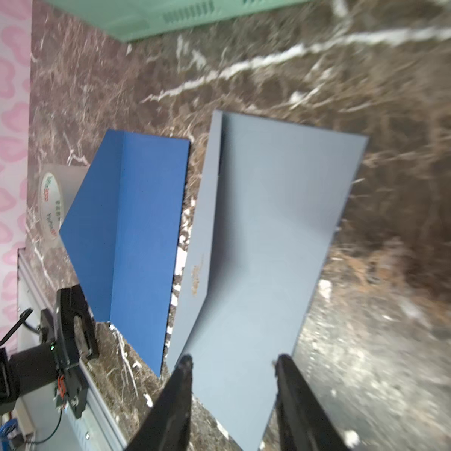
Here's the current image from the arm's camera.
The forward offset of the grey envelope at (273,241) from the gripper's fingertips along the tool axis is 3.2 in.
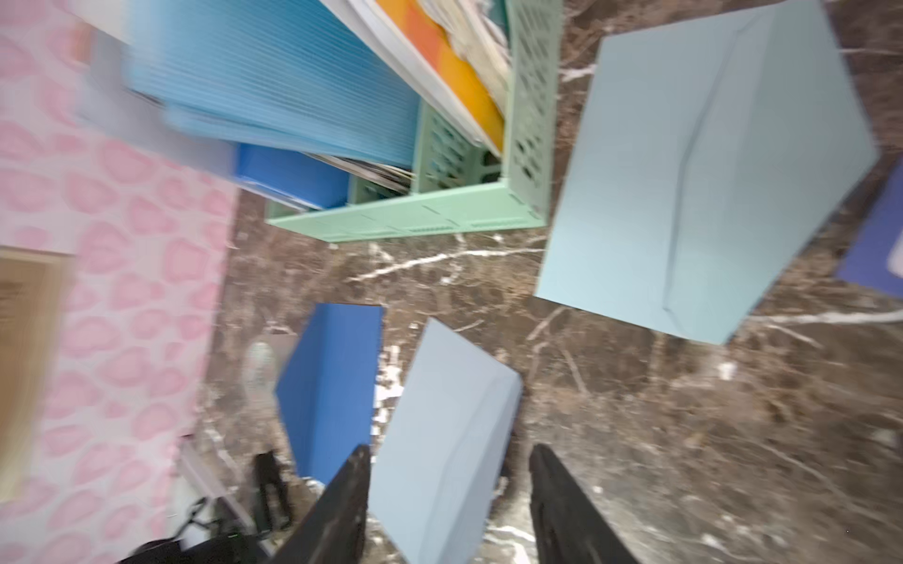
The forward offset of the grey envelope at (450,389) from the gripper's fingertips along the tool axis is 7.1 in.
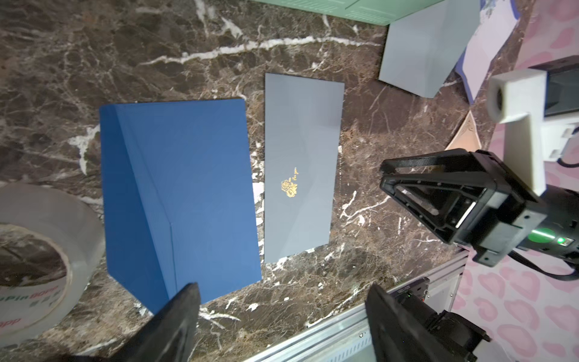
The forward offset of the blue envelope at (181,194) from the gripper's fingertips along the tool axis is 4.6 in.
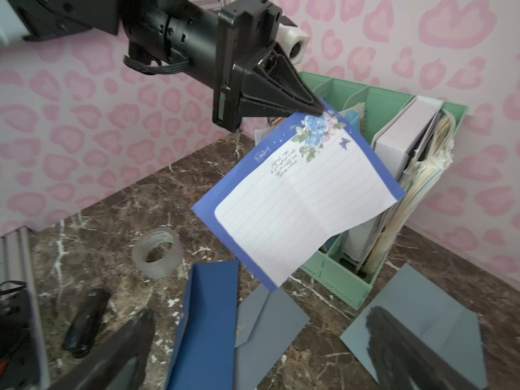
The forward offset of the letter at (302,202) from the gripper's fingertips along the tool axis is 5.4 in.
